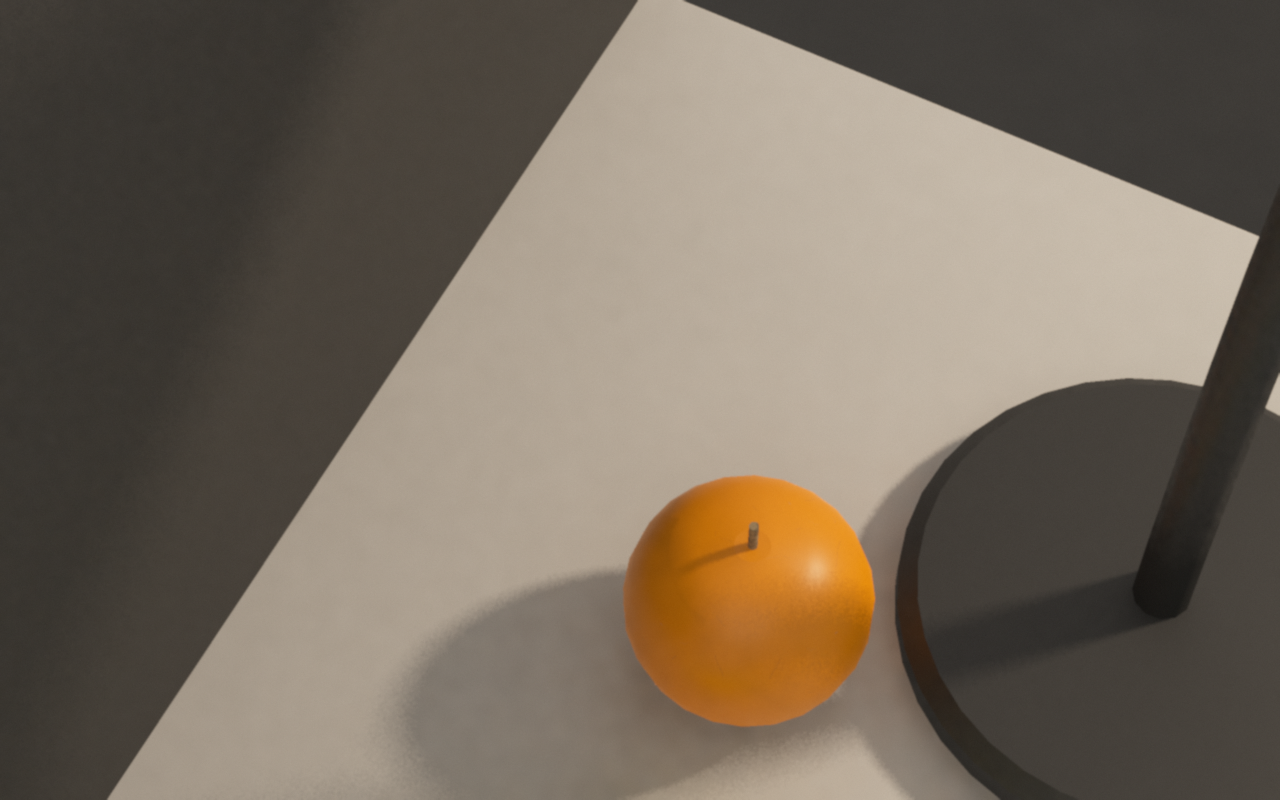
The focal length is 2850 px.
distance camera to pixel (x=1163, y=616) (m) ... 0.745
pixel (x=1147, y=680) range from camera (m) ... 0.737
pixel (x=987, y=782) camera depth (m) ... 0.732
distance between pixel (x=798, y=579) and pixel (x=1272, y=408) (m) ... 0.171
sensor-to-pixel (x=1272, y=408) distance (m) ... 0.800
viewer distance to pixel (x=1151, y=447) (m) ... 0.772
